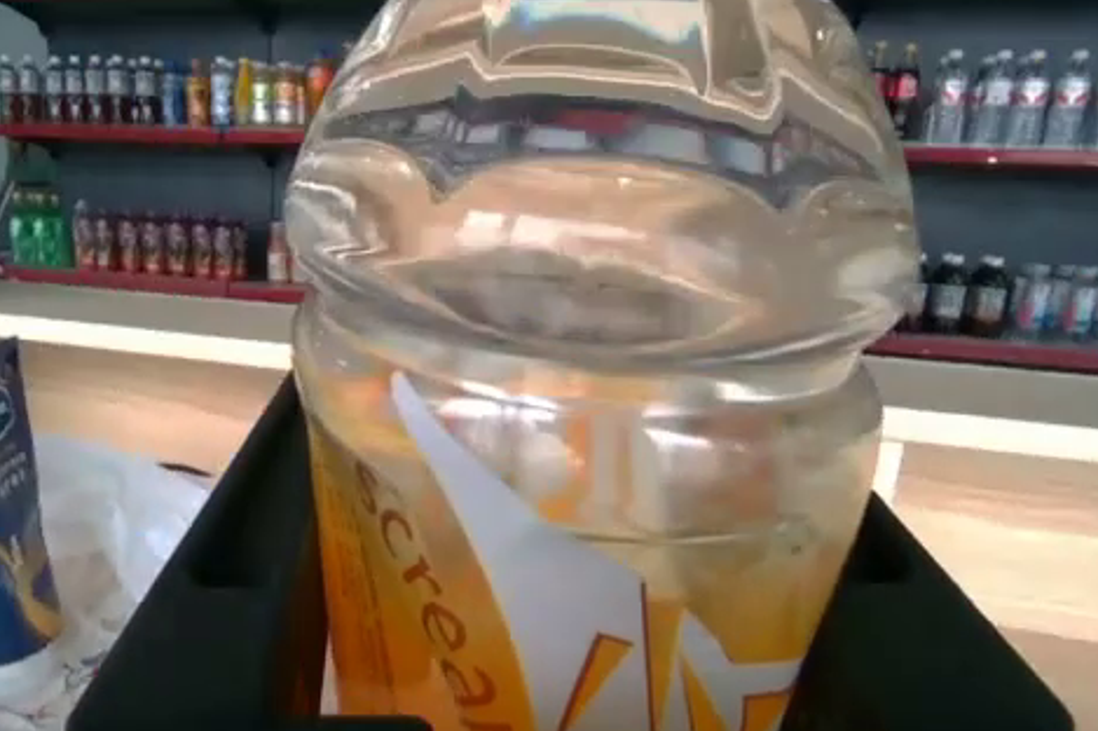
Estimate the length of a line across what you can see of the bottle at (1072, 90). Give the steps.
Physical span ≈ 18.6 cm
Edge pixels: (1059, 147), (1083, 49)
Span in pixels = √((1083 − 1059)² + (147 − 49)²) = 101 px
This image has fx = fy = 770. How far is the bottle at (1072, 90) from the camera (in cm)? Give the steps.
Depth = focal length × physical span / span in pixels = 770 × 18.6 / 101 = 141.8 cm
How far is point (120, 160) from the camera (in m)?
2.019
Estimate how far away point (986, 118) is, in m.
1.512
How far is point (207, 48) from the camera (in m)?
1.989
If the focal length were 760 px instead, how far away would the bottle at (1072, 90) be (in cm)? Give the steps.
Depth = focal length × physical span / span in pixels = 760 × 18.6 / 101 = 140.0 cm
